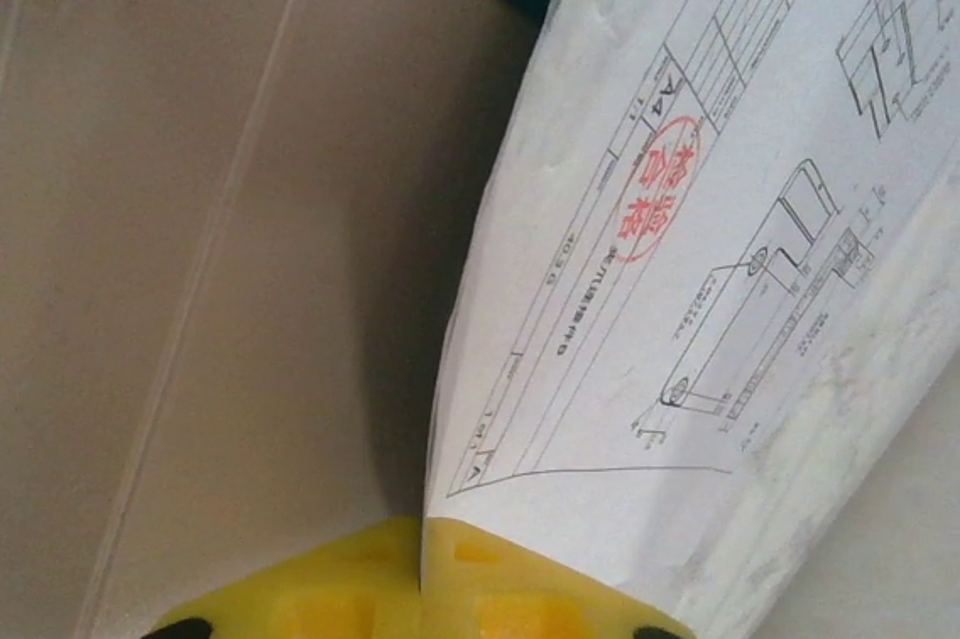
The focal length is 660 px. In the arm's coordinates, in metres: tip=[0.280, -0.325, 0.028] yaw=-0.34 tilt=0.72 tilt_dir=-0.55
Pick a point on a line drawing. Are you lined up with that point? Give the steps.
Line drawing: pixel (736, 7)
Going straight down, the gripper lands at: (357, 486)
Gap right in the picture ≈ 0.070 m
Gap up in the picture ≈ 0.063 m
Picture right, in the arm's axes = (cos(yaw), sin(yaw)) = (cos(-0.34), sin(-0.34)) = (0.943, -0.333)
Picture up, in the arm's axes = (-sin(yaw), cos(yaw)) = (0.333, 0.943)
Move = gap right × picture right + gap up × picture up = 0.070 × (0.943, -0.333) + 0.063 × (0.333, 0.943) = (0.087, 0.036) m
New position = tip + move = (0.280, -0.325) + (0.087, 0.036) = (0.367, -0.289) m
Length of the move = √(0.087² + 0.036²) = 0.094 m
Lined up (within 0.02 m)? 0.094 ≥ 0.02, so no
